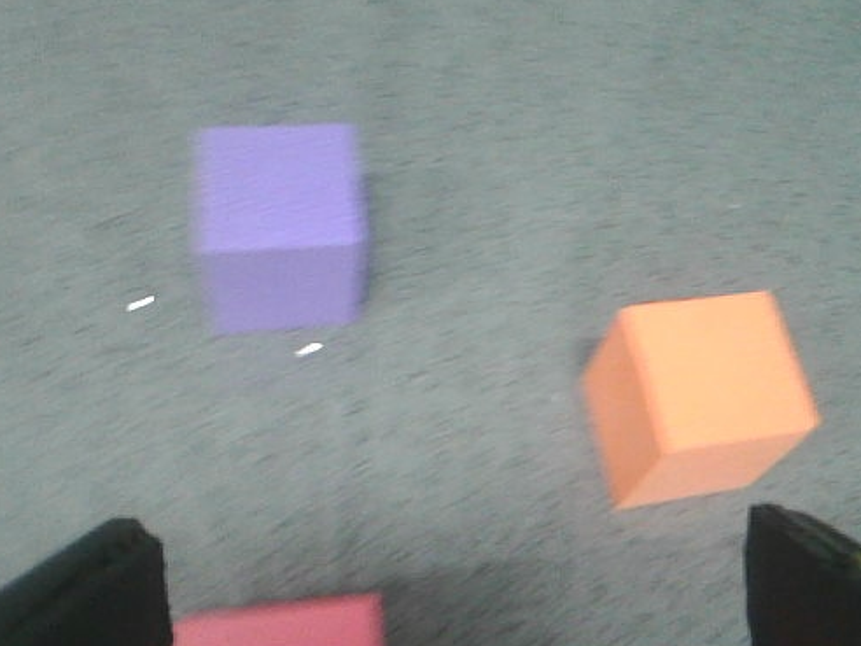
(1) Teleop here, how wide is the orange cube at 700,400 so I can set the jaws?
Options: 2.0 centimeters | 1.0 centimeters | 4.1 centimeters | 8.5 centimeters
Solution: 8.5 centimeters
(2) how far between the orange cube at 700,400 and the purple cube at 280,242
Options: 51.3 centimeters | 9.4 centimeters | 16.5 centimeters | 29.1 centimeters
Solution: 16.5 centimeters
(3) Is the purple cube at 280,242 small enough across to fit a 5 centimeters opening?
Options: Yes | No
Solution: No
